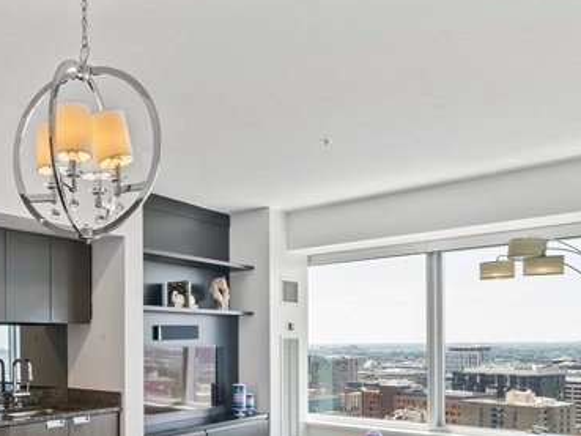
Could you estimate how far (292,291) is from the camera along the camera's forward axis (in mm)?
6611

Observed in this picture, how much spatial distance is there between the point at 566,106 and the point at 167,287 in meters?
3.22

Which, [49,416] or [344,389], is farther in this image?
[344,389]

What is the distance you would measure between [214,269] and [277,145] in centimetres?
213

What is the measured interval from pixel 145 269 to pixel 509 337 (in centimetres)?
330

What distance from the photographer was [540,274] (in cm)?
513

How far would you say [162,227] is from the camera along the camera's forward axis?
5529 mm

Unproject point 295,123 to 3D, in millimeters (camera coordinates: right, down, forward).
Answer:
(-40, -534, 4095)

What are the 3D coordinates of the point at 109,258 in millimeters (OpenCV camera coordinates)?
(-1287, 286, 4202)

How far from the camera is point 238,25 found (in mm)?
2868

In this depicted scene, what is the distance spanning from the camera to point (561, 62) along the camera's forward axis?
3.57 metres

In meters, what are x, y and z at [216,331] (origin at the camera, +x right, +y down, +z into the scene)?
(-0.77, 1.15, 6.10)

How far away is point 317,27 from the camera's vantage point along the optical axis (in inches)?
117

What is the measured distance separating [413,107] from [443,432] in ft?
11.5

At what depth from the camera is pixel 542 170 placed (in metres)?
5.55

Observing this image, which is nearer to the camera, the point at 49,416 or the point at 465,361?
the point at 49,416

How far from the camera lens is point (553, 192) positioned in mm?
5473

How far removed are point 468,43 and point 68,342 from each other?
3.00 metres

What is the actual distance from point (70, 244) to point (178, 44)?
181cm

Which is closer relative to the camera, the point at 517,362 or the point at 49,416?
the point at 49,416

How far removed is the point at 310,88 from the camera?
3600 mm
